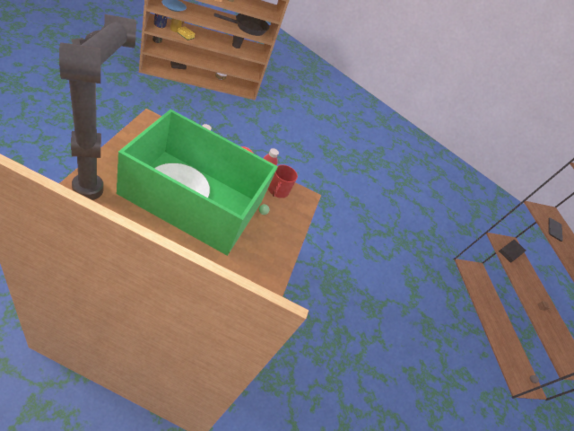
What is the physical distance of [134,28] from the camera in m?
0.901

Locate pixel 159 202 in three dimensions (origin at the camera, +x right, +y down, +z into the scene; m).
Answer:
(-0.363, -0.037, 1.101)

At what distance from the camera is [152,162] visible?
1.265 meters

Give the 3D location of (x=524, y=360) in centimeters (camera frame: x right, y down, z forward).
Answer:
(128.1, 78.7, 228.0)

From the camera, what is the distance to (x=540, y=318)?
6.919 feet

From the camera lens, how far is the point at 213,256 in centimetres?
113.0

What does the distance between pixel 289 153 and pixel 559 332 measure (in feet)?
5.864

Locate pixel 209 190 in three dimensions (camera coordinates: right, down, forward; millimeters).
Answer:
(-250, -80, 1260)

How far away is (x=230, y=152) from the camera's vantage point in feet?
4.027

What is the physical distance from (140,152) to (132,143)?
7.4 centimetres

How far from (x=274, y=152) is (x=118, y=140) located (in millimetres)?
522

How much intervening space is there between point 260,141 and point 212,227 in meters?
1.721

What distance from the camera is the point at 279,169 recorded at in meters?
1.377

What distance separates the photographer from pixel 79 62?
0.697 meters

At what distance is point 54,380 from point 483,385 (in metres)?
1.978

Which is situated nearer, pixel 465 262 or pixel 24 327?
pixel 24 327

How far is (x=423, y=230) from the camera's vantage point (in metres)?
2.716

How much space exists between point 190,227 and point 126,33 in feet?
1.703

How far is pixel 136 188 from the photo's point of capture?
1095 millimetres

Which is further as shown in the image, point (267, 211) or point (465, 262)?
point (465, 262)
